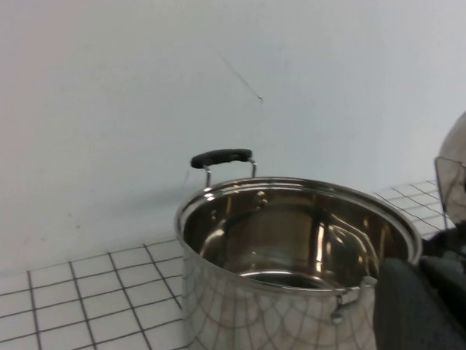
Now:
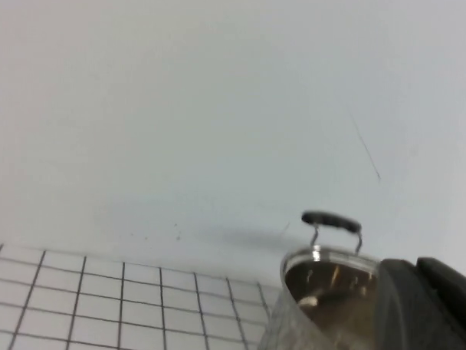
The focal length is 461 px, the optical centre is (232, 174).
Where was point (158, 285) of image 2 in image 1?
[71, 279]
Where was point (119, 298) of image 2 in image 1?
[31, 309]
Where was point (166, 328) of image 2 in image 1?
[89, 318]
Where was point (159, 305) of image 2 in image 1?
[76, 299]
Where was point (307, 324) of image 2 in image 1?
[207, 265]
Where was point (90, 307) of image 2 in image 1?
[1, 330]
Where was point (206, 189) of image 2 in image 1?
[85, 168]
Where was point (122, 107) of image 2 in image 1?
out of view
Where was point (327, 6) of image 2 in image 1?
out of view
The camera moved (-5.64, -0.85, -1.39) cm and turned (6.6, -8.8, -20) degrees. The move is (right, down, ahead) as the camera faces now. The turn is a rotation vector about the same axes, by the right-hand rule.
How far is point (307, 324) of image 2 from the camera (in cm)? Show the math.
In image 1: (207, 265)
Lens distortion: small
Without the rotation = (207, 265) rotated by (-6.6, 8.8, 20) degrees = (237, 318)
Shift in x = 237 - 307 = -70 px
Pixels from centre = 237 - 232 = 5 px
Depth = (focal length * move right - pixels from centre * move ahead) / shift = (461 * (-5.64) - 5 * (-1.39)) / (-70) = (-2600.04 - (-6.95)) / (-70) = -2593.09 / (-70) = 37.0 cm
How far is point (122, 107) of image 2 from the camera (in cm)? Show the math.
In image 1: out of view, so can't triangulate
Depth by eye: about 54.0 cm
